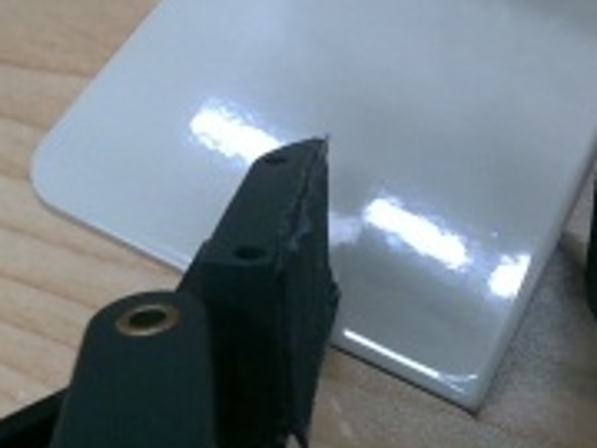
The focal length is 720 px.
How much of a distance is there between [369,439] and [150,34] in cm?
8.5

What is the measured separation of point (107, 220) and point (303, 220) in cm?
5.4

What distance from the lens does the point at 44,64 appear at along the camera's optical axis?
5.60 inches

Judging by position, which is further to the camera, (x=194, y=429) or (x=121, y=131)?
(x=121, y=131)

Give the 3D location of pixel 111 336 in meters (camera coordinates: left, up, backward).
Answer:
(0.016, -0.010, -0.066)

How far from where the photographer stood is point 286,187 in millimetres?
83

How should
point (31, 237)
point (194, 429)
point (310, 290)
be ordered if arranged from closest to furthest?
point (194, 429), point (310, 290), point (31, 237)

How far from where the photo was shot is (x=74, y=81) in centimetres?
13.9

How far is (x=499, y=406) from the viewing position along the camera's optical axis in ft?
0.330

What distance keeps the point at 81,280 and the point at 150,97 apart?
3.5 centimetres

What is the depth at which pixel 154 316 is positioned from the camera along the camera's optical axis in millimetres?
69

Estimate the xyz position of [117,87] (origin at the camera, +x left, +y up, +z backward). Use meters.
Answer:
(0.032, 0.025, -0.136)

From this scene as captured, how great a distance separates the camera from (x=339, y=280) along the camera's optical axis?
10.4cm

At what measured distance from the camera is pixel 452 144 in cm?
11.8

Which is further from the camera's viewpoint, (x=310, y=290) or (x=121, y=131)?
(x=121, y=131)

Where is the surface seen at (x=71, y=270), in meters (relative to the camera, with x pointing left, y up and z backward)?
(0.035, -0.007, -0.122)

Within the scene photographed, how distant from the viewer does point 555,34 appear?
4.69 inches

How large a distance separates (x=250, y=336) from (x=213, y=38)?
0.081 metres

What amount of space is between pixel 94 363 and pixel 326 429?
0.160 ft

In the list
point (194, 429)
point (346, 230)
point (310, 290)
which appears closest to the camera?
point (194, 429)

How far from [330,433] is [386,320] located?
0.058 ft

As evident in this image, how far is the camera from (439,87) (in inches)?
4.72
